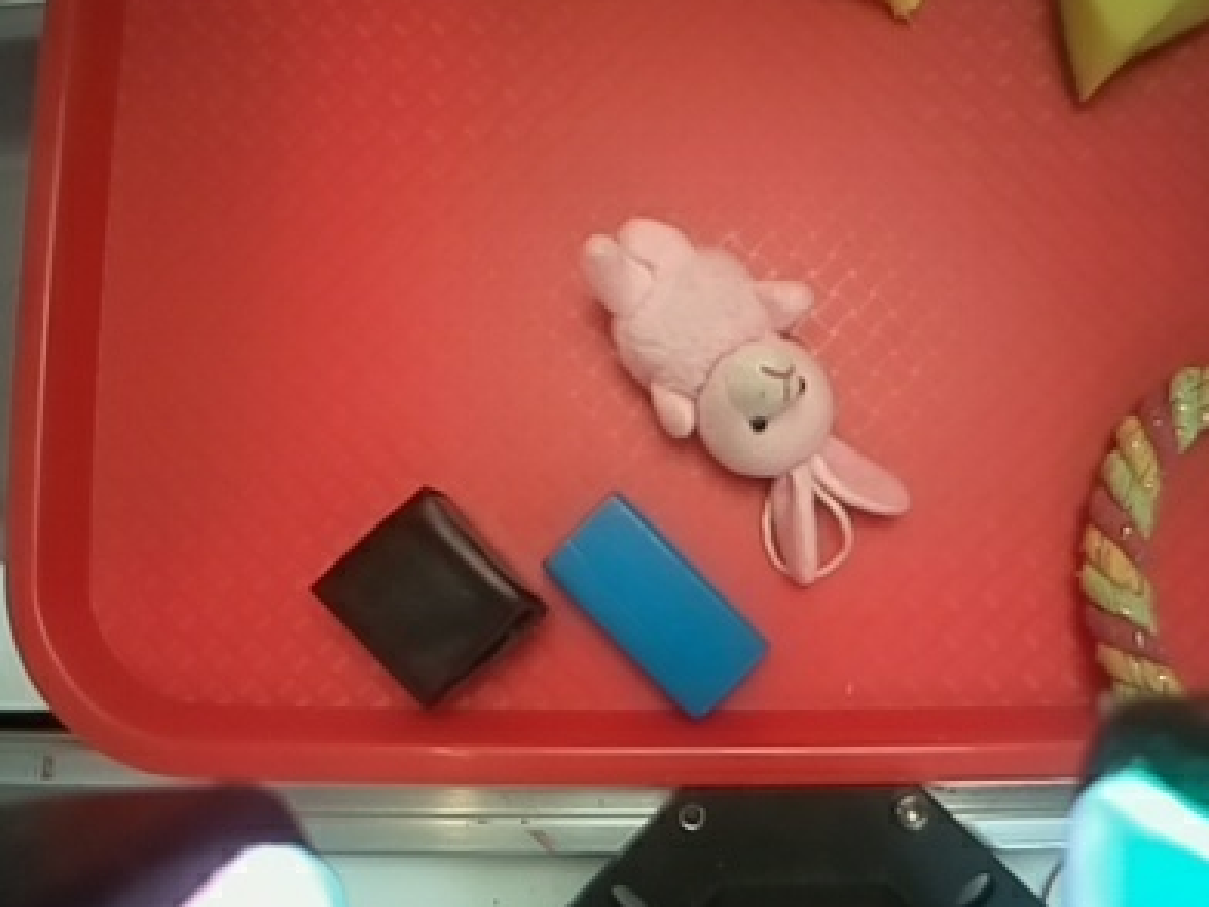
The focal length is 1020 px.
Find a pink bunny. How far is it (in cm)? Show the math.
Location: (698, 331)
Opposite edges: (649, 220), (853, 543)
Apparent size = √((853 − 649)² + (543 − 220)²) = 382 px
True size ≈ 10.7 cm
Distance from the camera = focal length × true size ÷ apparent size = 1020 × 10.7 ÷ 382 = 28.6 cm
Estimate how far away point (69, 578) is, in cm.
28.3
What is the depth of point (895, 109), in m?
0.306
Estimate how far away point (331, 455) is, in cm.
29.3
